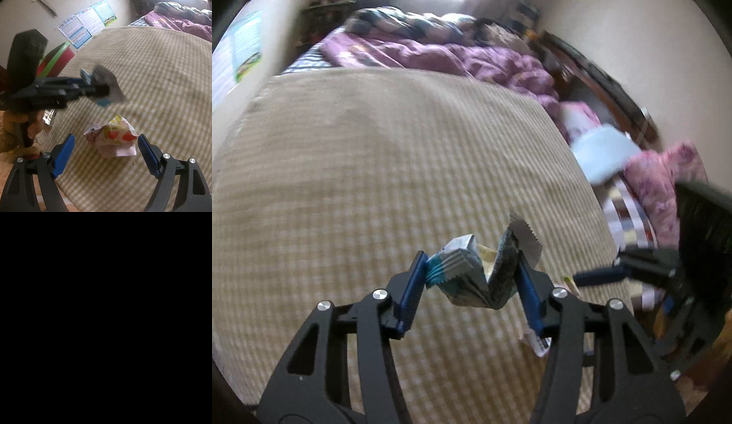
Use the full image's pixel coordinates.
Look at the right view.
Query: Given the spot at pixel (477, 93) and the crumpled wrapper near (472, 277), return the one closer to the camera.
A: the crumpled wrapper near (472, 277)
B: the spot at pixel (477, 93)
Result: A
Query: How far is the checked bedspread near (375, 163) from me, looking through this camera?
A: 3.1 inches
B: 6.4 inches
C: 1.5 inches
D: 0.7 inches
Result: B
Query: is the spot at pixel (525, 143) more distant from the lens than the spot at pixel (587, 76)
A: Yes
B: No
Result: B
Query: Checking: how far is the spot at pixel (575, 197) from my camera right now?
A: 19.6 inches
B: 10.1 inches
C: 5.2 inches
Result: B
Query: What's the camera depth reading for the spot at pixel (333, 294)?
A: 4.0 inches
B: 7.7 inches
Result: A
Query: Find the depth of the spot at pixel (446, 150).
A: 8.0 inches
B: 2.4 inches
C: 4.4 inches
D: 1.3 inches
Result: A
Query: distance from camera to the spot at pixel (377, 161)?
A: 3.0 inches
B: 6.5 inches
C: 4.4 inches
Result: B
